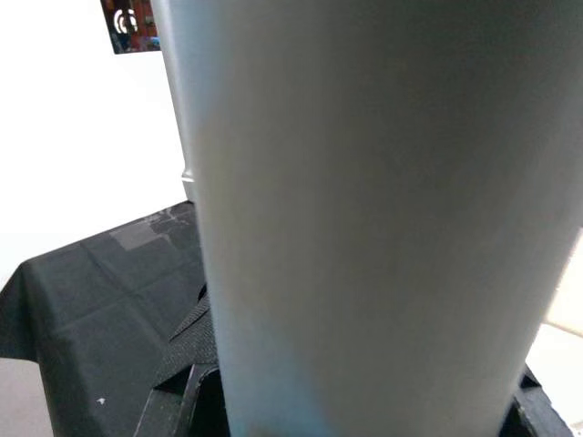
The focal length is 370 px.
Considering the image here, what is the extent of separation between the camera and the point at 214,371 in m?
0.063

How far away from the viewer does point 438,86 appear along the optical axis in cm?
3.5

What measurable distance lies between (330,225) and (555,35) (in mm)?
29

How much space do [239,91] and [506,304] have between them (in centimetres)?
4.3

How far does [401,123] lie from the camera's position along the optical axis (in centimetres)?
3.7

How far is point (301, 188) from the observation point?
0.042m

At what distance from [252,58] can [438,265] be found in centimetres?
3.1

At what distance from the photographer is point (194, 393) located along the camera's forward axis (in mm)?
61

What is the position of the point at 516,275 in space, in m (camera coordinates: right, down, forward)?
(0.028, 0.008, 0.046)

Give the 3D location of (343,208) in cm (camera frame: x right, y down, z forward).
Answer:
(0.6, -0.1, 4.1)

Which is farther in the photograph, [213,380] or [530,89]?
[213,380]

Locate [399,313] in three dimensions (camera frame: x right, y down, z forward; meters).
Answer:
(0.013, 0.012, 0.046)

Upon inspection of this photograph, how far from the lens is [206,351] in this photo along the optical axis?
67 millimetres

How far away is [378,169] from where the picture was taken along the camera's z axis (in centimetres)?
3.9

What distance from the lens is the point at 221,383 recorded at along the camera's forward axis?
0.212ft

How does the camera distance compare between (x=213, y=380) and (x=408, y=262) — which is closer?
(x=408, y=262)

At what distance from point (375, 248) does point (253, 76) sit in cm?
2.3

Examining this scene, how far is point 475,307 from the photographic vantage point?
0.047 m

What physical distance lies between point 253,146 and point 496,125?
26 mm

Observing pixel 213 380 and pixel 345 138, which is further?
pixel 213 380

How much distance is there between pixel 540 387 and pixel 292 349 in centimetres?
4.6
